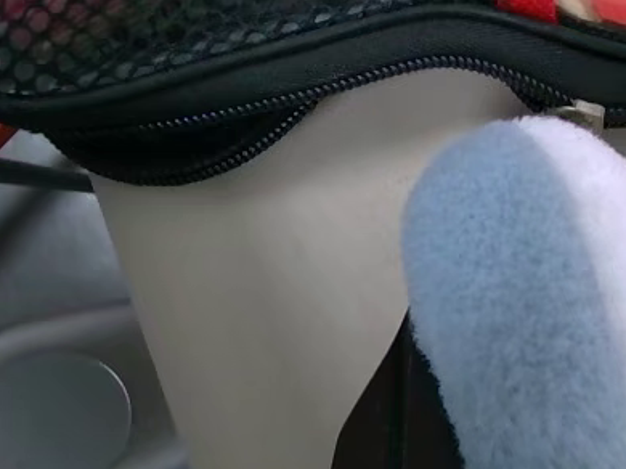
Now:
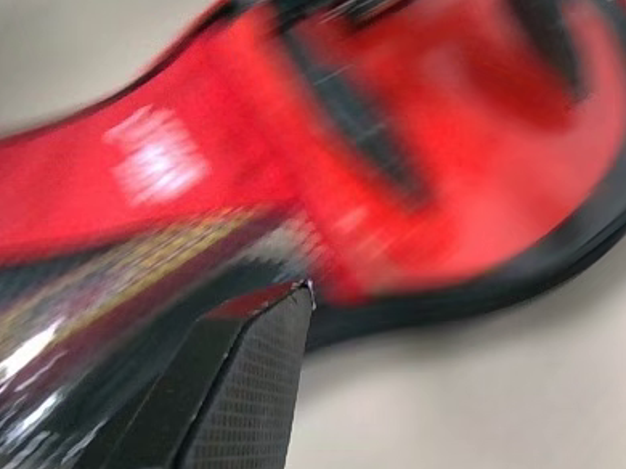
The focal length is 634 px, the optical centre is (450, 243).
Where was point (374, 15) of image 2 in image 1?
out of view
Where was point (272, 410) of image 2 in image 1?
on the gripper
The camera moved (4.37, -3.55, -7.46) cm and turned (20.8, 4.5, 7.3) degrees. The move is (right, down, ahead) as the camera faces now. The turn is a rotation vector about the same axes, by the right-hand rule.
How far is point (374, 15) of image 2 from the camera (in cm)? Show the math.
Match in image 1: out of view, so can't triangulate
Depth ≈ 23.1 cm
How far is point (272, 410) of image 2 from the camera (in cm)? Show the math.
Match in image 1: it moves with the camera, so can't triangulate
Depth ≈ 8.3 cm
